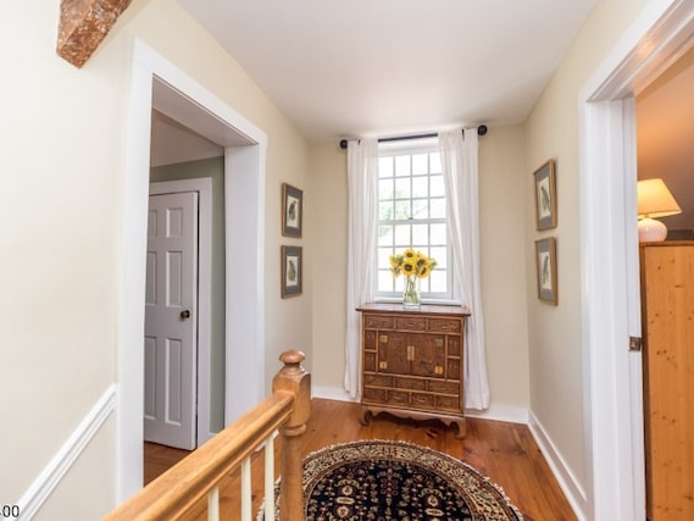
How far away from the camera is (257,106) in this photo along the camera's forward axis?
2.27m

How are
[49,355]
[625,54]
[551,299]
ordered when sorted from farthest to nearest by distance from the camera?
[551,299] > [625,54] > [49,355]

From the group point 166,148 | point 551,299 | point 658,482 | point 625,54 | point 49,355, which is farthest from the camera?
point 166,148

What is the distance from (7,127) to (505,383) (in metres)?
3.34

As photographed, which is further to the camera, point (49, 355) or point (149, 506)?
point (49, 355)

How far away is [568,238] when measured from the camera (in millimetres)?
1845

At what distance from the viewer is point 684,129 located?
2.20 metres

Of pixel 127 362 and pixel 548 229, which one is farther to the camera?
pixel 548 229

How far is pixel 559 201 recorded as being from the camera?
77.9 inches

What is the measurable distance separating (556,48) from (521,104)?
648 mm

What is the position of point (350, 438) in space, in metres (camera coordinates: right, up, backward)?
(0.03, -1.34, -2.41)

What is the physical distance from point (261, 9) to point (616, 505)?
9.46 ft

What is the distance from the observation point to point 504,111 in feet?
8.45

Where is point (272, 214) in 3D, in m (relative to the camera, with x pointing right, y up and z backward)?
(-0.58, 0.36, -2.48)

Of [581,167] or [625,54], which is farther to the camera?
[581,167]

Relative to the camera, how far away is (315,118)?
108 inches

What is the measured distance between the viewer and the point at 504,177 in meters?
2.82

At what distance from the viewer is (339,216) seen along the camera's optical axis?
3209 mm

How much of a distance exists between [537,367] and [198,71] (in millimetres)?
3011

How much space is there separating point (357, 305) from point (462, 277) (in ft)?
3.15

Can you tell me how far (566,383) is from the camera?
190 centimetres

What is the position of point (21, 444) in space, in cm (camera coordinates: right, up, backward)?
(-97, -55, -94)

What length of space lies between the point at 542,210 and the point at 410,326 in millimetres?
1257
